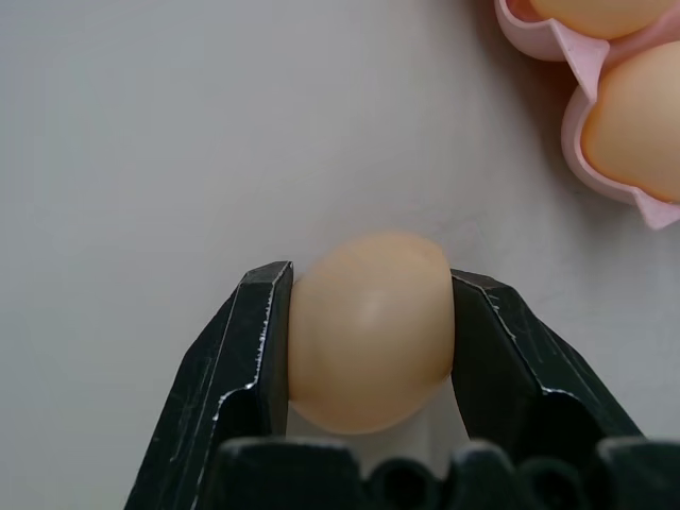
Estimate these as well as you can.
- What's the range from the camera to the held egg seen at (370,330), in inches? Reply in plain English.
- Measured from the camera, the held egg seen at (370,330) is 3.0 inches away.
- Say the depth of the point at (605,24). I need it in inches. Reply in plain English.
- Measured from the camera, the point at (605,24) is 4.0 inches away.
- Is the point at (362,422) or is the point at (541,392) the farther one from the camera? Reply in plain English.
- Of the point at (362,422) and the point at (541,392), the one farther from the camera is the point at (362,422).
